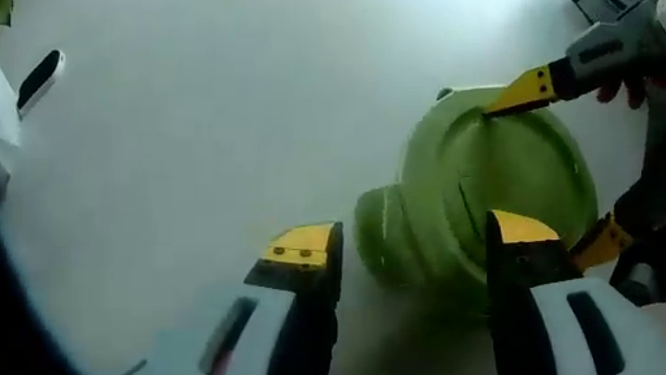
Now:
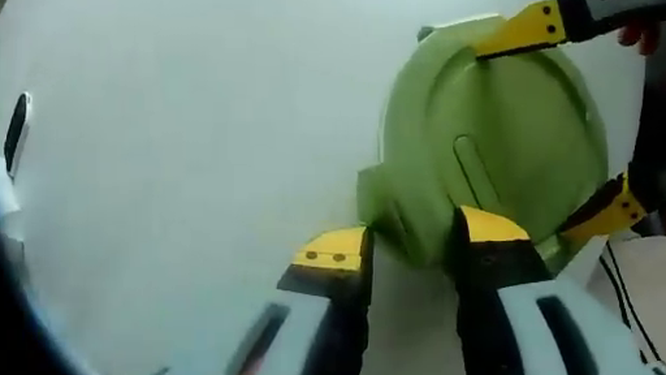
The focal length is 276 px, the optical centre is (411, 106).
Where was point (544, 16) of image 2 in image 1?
[538, 79]
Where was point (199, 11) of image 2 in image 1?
[252, 41]
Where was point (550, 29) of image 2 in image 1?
[542, 89]
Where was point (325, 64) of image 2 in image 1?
[356, 110]
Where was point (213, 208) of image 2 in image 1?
[231, 209]
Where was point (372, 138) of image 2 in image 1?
[388, 178]
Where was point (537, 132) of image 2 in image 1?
[532, 179]
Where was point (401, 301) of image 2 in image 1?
[391, 330]
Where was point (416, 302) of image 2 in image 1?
[406, 334]
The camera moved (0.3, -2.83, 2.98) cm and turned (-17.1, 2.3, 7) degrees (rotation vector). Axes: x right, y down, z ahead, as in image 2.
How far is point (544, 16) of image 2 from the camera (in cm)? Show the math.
Match in image 1: (538, 79)
Lens distortion: too large to triangulate
Depth by eye ≈ 11.2 cm
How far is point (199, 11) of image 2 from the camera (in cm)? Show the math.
Match in image 1: (252, 41)
Lens distortion: too large to triangulate
Depth by eye ≈ 17.3 cm
